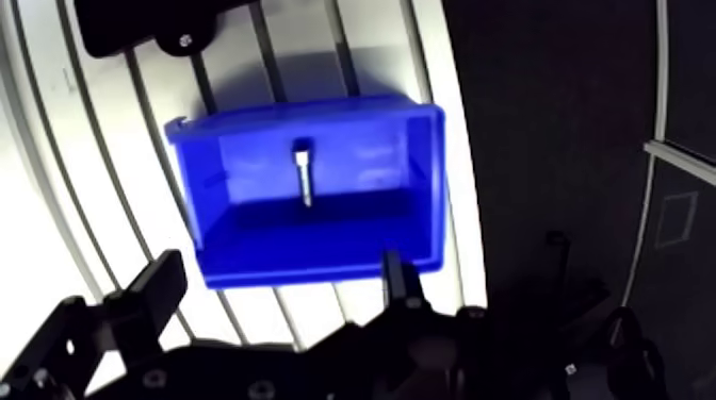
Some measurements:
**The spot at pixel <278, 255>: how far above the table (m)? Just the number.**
0.049

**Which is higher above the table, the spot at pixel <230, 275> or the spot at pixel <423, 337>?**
spot at pixel <423, 337>

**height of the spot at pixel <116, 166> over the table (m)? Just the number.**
0.000

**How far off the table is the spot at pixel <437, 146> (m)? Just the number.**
0.071

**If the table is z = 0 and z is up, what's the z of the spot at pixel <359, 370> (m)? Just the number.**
0.212

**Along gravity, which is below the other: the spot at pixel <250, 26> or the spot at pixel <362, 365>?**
spot at pixel <250, 26>

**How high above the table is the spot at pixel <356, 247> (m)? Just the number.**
0.046

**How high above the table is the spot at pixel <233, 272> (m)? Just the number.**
0.064

